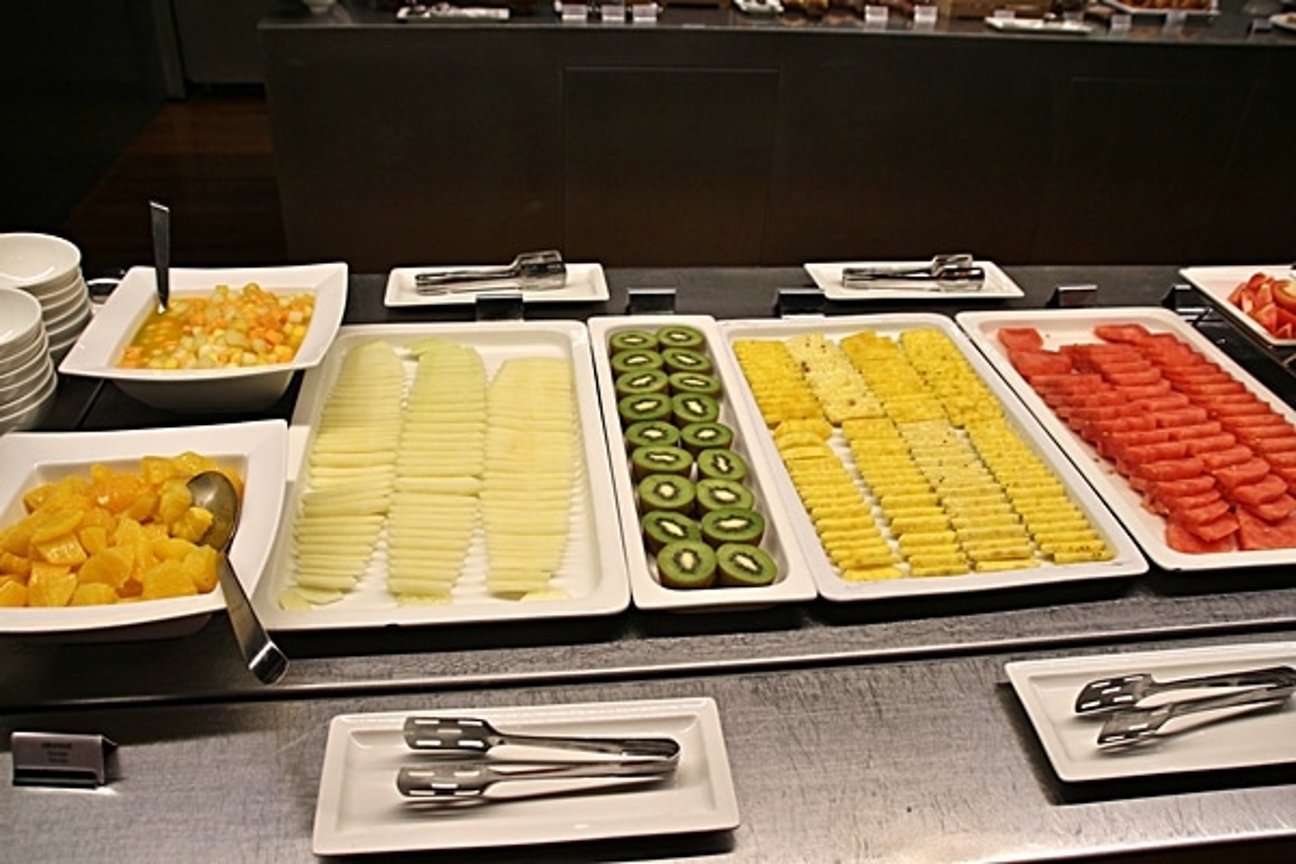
Q1. Could you tell me how long the serving tongs at (517, 772) is in the real world?
(A) 1.11 metres
(B) 0.52 metres
(C) 0.24 metres
A1. C

Q2. How much does the white serving bowl at (206, 381) measure along its longest side?
(A) 0.33 metres
(B) 0.16 metres
(C) 0.23 metres
A2. A

Q3. Which one is more in the foreground, the serving tongs at (517, 772) or the white serving bowl at (206, 381)?
(A) the serving tongs
(B) the white serving bowl
A3. A

